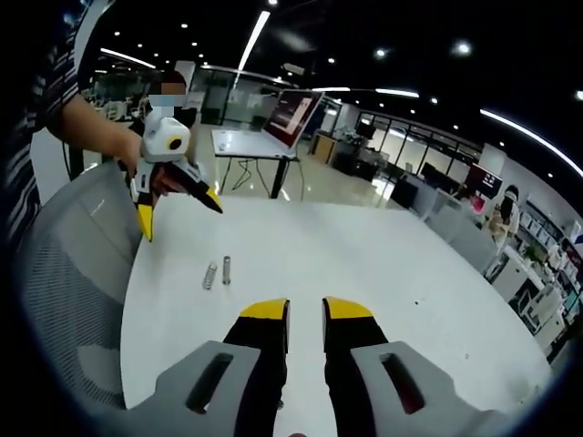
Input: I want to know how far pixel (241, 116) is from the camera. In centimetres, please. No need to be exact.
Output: 460 centimetres
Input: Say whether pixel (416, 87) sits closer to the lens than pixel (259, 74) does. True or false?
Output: True
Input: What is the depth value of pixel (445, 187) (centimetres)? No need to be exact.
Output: 357 centimetres
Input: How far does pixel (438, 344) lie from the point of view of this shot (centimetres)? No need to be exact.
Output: 27 centimetres
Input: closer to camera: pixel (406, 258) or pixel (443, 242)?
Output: Pixel (406, 258)
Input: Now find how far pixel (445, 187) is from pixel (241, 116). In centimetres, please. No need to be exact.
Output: 553 centimetres
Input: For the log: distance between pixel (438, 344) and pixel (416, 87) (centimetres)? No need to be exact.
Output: 478 centimetres
